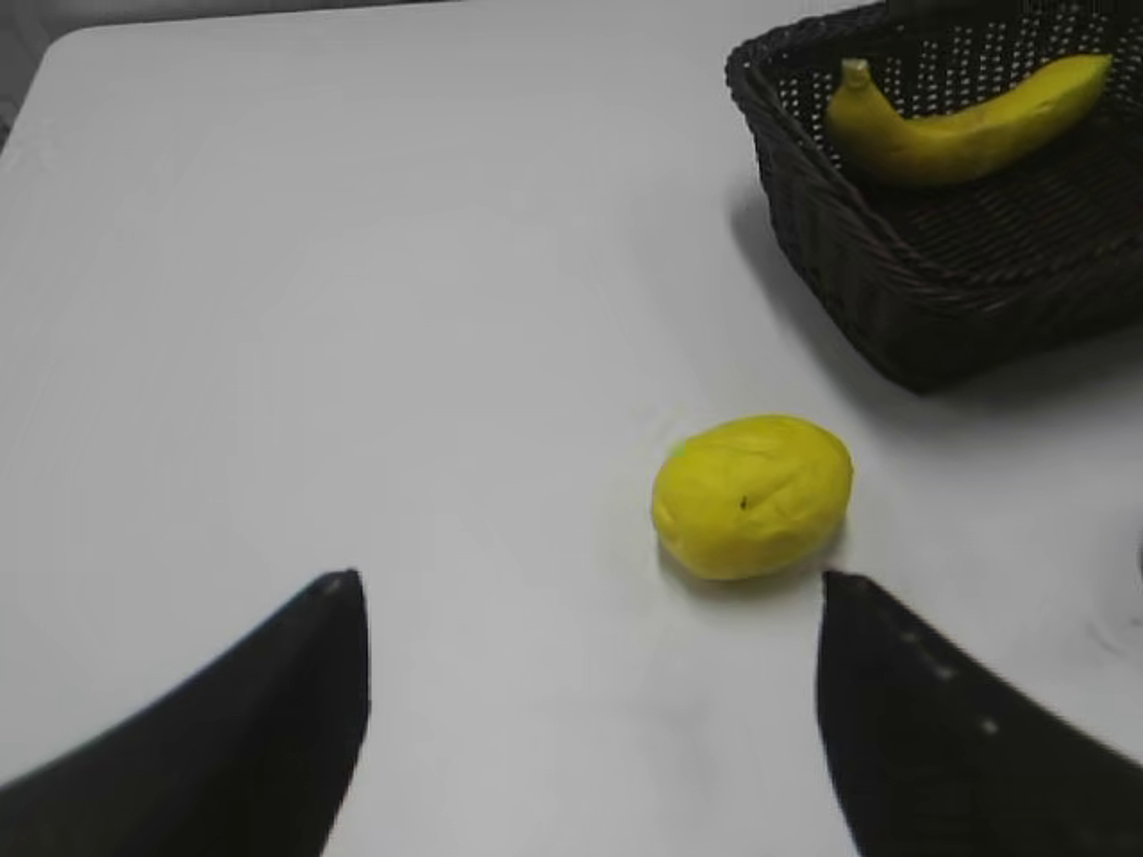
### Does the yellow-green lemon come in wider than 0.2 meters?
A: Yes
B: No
B: No

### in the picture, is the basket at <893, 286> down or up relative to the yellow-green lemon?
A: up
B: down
A: up

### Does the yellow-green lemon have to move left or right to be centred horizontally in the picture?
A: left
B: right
A: left

